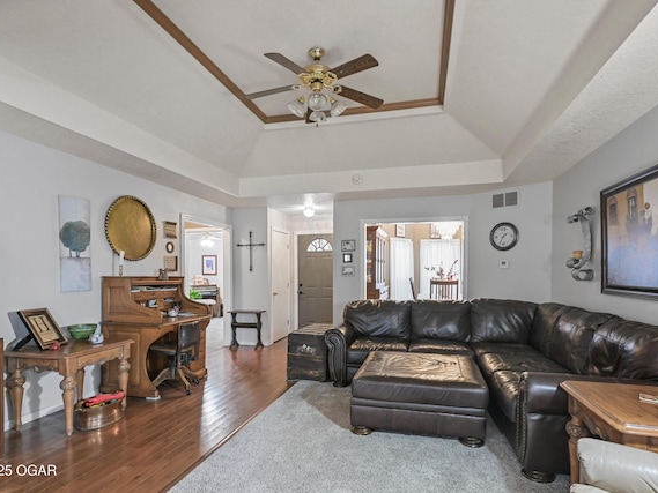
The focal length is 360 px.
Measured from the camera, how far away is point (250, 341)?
6177mm

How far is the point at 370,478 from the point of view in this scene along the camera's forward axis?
7.31 feet

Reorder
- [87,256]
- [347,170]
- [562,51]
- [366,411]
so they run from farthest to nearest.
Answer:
[347,170], [87,256], [366,411], [562,51]

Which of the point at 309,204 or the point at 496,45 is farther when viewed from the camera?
the point at 309,204

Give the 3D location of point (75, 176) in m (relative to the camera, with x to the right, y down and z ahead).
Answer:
(-2.39, -0.67, 3.52)

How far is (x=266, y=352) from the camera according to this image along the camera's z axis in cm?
567

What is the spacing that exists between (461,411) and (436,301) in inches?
78.7

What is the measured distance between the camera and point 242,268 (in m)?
6.33

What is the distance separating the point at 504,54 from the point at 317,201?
11.6ft

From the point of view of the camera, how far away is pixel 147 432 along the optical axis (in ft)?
9.60

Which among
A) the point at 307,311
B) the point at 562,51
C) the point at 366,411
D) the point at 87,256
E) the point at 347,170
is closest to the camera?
the point at 562,51

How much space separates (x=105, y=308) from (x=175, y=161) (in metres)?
1.69

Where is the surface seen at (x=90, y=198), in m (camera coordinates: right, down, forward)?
(-2.35, -0.48, 3.68)

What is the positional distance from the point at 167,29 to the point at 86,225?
205 centimetres

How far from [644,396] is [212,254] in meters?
10.9

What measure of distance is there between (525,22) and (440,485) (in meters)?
2.87

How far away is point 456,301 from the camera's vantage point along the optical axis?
4.47m

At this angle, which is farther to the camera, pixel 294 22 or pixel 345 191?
pixel 345 191

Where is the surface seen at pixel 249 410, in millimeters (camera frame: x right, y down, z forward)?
(-723, 1500, 3354)

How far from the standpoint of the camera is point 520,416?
229 centimetres

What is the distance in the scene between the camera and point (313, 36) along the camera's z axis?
272 centimetres

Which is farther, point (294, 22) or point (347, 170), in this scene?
point (347, 170)

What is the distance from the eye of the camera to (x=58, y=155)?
3.36 m
